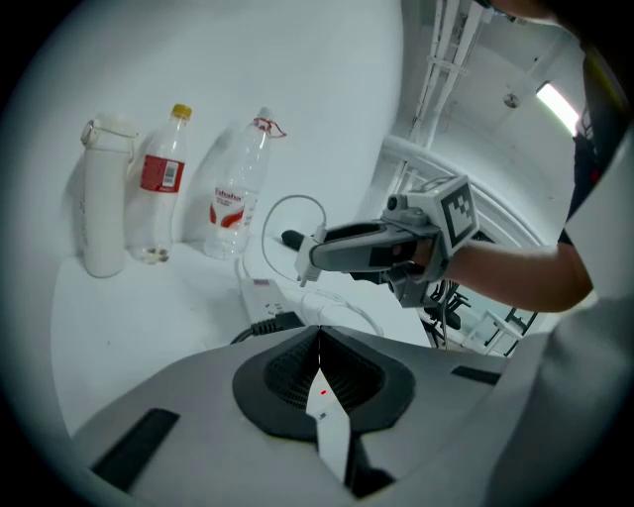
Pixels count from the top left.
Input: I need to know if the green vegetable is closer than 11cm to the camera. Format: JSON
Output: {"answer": null}
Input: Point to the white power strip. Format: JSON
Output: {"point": [254, 291]}
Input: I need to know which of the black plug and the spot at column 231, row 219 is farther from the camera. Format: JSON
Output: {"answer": "spot at column 231, row 219"}
